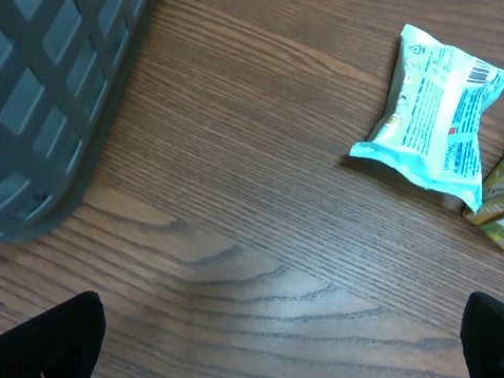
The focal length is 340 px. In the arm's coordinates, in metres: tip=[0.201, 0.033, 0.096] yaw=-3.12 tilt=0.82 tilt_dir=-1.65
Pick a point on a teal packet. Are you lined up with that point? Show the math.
Teal packet: at (448, 84)
Going straight down, the gripper lands at: (253, 316)
Offset right in the image ~ 0.126 m
Offset up in the image ~ 0.150 m
Image right, in the arm's axes = (cos(yaw), sin(yaw)) = (cos(-3.12), sin(-3.12)) = (-1.000, -0.022)
Image up, in the arm's axes = (-sin(yaw), cos(yaw)) = (0.022, -1.000)
Move = offset right * image right + offset up * image up = 0.126 * (-1.000, -0.022) + 0.150 * (0.022, -1.000) = (-0.123, -0.153) m
New position = tip + move = (0.201, 0.033) + (-0.123, -0.153) = (0.078, -0.120) m
Distance to move = sqrt((-0.123)**2 + (-0.153)**2) = 0.196 m
Lined up (within 0.02 m)? 0.196 >= 0.02, so no
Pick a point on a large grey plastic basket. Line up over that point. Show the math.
Large grey plastic basket: at (38, 54)
Going straight down, the gripper lands at: (253, 316)
Offset right in the image ~ -0.086 m
Offset up in the image ~ 0.086 m
Image right, in the arm's axes = (cos(yaw), sin(yaw)) = (cos(-3.12), sin(-3.12)) = (-1.000, -0.022)
Image up, in the arm's axes = (-sin(yaw), cos(yaw)) = (0.022, -1.000)
Move = offset right * image right + offset up * image up = -0.086 * (-1.000, -0.022) + 0.086 * (0.022, -1.000) = (0.088, -0.084) m
New position = tip + move = (0.201, 0.033) + (0.088, -0.084) = (0.289, -0.051) m
Distance to move = sqrt(0.088**2 + (-0.084)**2) = 0.122 m
Lined up before moving (within 0.02 m)? 0.122 >= 0.02, so no
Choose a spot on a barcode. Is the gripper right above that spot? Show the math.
Barcode: at (481, 69)
Going straight down, the gripper lands at: (253, 316)
Offset right in the image ~ 0.153 m
Offset up in the image ~ 0.166 m
Image right, in the arm's axes = (cos(yaw), sin(yaw)) = (cos(-3.12), sin(-3.12)) = (-1.000, -0.022)
Image up, in the arm's axes = (-sin(yaw), cos(yaw)) = (0.022, -1.000)
Move = offset right * image right + offset up * image up = 0.153 * (-1.000, -0.022) + 0.166 * (0.022, -1.000) = (-0.149, -0.169) m
New position = tip + move = (0.201, 0.033) + (-0.149, -0.169) = (0.052, -0.136) m
Distance to move = sqrt((-0.149)**2 + (-0.169)**2) = 0.225 m
Lined up (within 0.02 m)? 0.225 >= 0.02, so no
